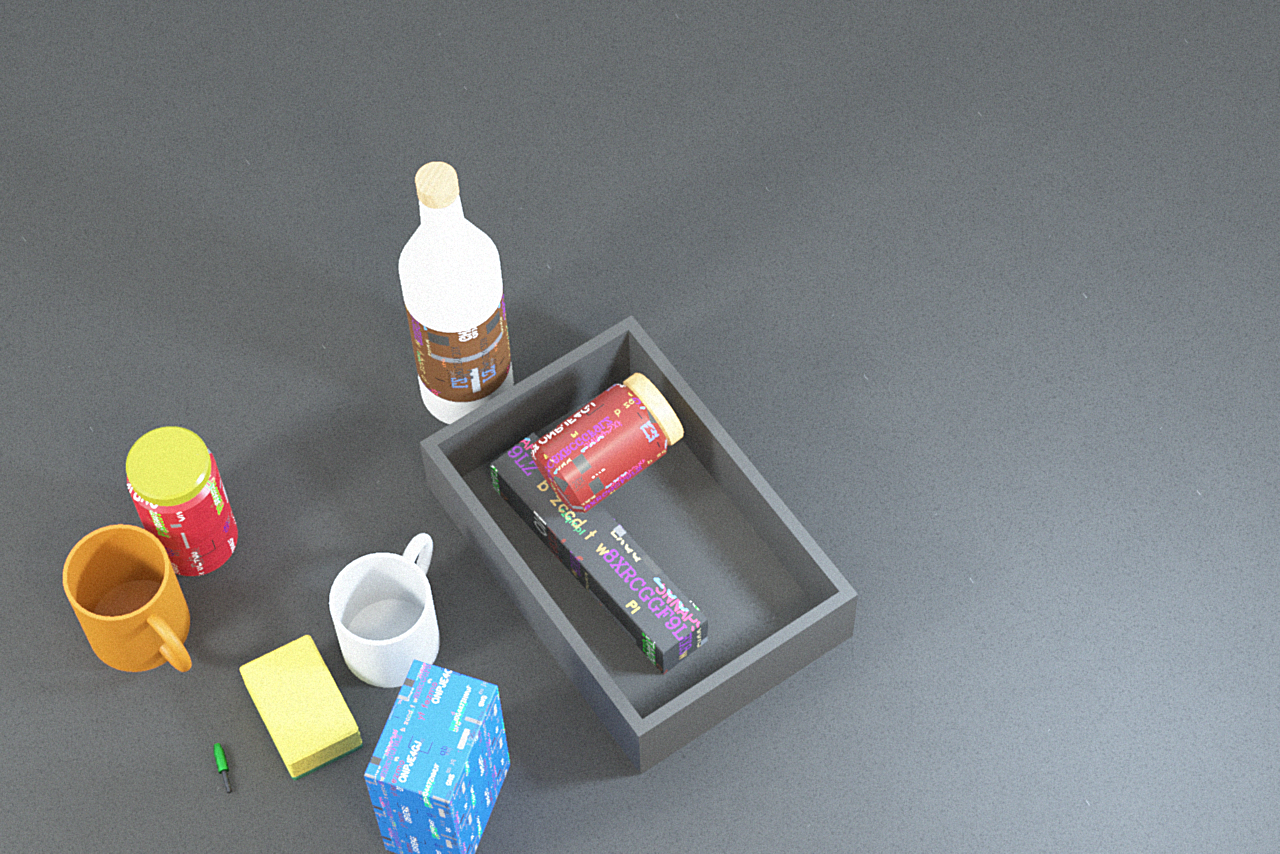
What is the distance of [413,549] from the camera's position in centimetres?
205.1

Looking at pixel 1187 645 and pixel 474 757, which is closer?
pixel 474 757

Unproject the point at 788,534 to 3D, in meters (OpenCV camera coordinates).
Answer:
(0.114, 0.082, 2.058)

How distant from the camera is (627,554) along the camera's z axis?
2075 mm

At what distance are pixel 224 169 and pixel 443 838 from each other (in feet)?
2.20

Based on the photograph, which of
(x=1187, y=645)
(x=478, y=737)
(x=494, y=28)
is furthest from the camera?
(x=494, y=28)

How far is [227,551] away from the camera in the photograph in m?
2.11

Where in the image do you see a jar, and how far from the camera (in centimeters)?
(606, 443), 204.3 centimeters

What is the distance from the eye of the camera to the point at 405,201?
2289mm

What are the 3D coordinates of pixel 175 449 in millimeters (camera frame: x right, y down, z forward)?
(-349, 17, 2024)

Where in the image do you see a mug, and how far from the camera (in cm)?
[122, 588], 211.3 cm

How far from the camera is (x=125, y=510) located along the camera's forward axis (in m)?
2.15

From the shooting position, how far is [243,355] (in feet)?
7.28

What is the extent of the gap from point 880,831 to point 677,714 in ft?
0.59

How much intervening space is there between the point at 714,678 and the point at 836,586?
11.9cm

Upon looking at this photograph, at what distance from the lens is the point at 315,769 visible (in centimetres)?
203.7

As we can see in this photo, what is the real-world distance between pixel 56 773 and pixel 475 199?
60.0 cm

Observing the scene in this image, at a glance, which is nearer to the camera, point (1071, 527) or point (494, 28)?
point (1071, 527)

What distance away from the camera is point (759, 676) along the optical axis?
6.653 feet
